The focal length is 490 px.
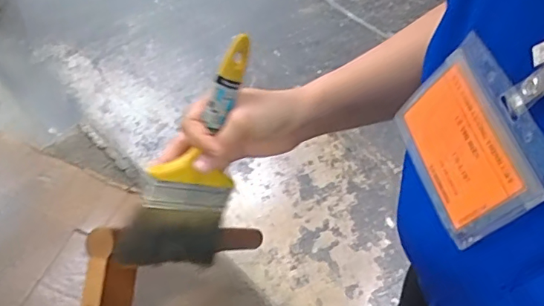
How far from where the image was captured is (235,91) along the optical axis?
1.495 ft

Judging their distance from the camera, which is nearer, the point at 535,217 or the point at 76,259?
the point at 535,217

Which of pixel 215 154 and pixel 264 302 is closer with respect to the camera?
pixel 215 154

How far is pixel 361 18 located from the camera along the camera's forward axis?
194.2 centimetres

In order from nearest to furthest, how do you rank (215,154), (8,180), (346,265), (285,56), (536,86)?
(536,86), (215,154), (8,180), (346,265), (285,56)

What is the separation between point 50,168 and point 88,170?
0.352 feet

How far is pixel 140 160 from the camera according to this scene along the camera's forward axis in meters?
1.71

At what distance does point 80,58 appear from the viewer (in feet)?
6.41

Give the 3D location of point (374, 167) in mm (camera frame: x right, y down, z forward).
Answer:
(341, 48, 1610)

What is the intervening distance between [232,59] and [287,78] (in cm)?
140.6

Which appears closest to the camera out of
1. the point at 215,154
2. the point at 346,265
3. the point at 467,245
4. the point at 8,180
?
the point at 467,245

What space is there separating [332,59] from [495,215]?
1.66 metres

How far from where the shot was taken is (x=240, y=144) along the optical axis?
1.536 feet

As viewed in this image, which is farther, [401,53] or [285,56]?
[285,56]

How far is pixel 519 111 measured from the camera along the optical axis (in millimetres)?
249

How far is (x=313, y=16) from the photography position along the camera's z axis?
76.05 inches

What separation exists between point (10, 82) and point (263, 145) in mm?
1817

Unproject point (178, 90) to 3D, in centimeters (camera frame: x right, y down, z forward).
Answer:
(-35.4, -23.5, 184.2)

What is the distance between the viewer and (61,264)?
3.661ft

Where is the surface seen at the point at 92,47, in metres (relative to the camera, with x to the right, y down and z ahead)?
(-0.730, -0.428, 1.975)

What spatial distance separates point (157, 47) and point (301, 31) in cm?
57.8

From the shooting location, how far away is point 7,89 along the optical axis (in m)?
1.92

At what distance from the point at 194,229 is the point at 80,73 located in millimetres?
1637
